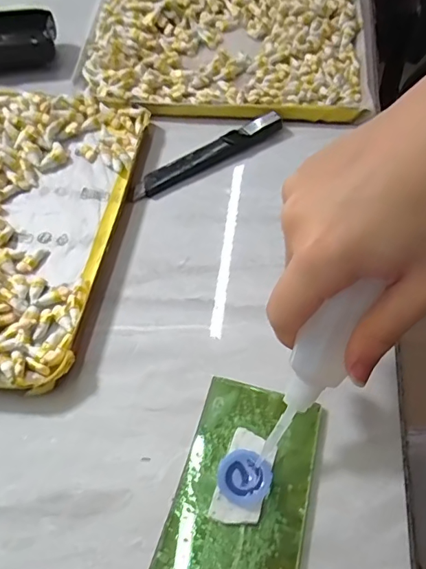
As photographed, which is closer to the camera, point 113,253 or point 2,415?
point 2,415

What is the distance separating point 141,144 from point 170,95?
0.057 metres

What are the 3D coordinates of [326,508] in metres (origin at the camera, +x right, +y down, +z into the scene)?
(0.058, 0.114, 0.214)

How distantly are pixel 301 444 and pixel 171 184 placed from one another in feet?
0.692

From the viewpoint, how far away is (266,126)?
37.7 cm

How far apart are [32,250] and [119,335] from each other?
8.8 cm

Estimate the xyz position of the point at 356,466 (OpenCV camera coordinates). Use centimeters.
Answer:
(7.7, 9.7, 22.5)

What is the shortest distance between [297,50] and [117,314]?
288 mm

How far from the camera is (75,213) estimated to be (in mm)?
347

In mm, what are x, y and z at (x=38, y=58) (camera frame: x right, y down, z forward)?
(-138, -181, 445)

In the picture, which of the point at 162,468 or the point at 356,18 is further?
the point at 356,18

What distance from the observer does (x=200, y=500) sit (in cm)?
22.2

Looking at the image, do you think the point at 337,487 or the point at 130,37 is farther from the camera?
the point at 130,37

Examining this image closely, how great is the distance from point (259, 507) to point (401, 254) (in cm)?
13.8

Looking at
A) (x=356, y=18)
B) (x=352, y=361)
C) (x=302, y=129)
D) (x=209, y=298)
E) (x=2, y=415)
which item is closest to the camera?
(x=352, y=361)

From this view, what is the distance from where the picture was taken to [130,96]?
1.314ft

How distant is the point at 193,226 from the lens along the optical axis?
339 millimetres

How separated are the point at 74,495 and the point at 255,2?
0.449 meters

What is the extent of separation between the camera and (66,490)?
0.236 metres

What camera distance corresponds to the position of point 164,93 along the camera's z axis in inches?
16.05

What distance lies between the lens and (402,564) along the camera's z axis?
194mm

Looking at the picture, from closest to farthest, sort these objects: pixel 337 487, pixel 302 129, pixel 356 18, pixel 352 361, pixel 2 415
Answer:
1. pixel 352 361
2. pixel 337 487
3. pixel 2 415
4. pixel 302 129
5. pixel 356 18

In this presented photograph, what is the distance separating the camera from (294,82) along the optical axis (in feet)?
1.318
